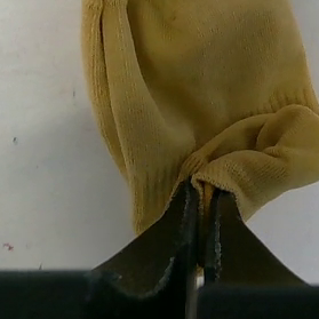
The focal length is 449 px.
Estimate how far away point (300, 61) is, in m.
0.151
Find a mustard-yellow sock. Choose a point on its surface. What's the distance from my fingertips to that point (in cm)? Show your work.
Where the fingertips would meet: at (209, 193), depth ≈ 14.9 cm
Mustard-yellow sock: at (196, 80), depth ≈ 13.8 cm
Ahead = object depth − fingertip depth = 13.8 − 14.9 = -1.1 cm
Right of the fingertips ≈ -0.4 cm
Down from the fingertips ≈ -3.6 cm
Distance = √(ahead² + right² + down²) = √((-1.1)² + (-0.4)² + (-3.6)²) = 3.8 cm
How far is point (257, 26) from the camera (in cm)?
14.0
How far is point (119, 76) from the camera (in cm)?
12.5
